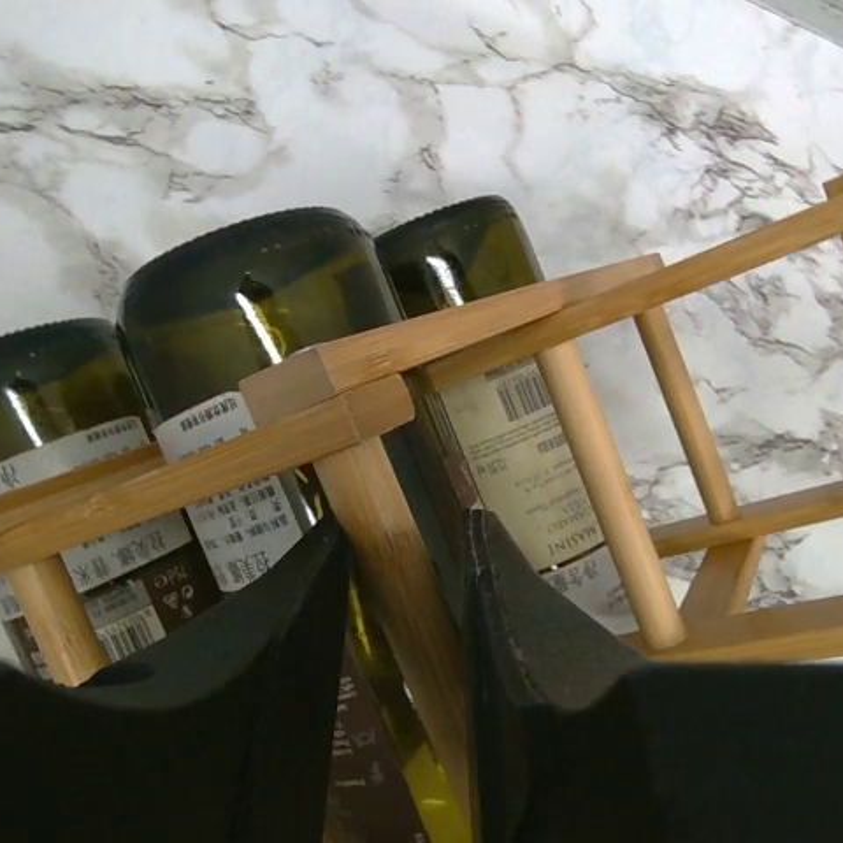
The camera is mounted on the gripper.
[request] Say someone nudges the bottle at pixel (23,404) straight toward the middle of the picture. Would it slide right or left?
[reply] Right
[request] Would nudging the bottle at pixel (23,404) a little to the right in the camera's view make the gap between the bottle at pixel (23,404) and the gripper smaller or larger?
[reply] Smaller
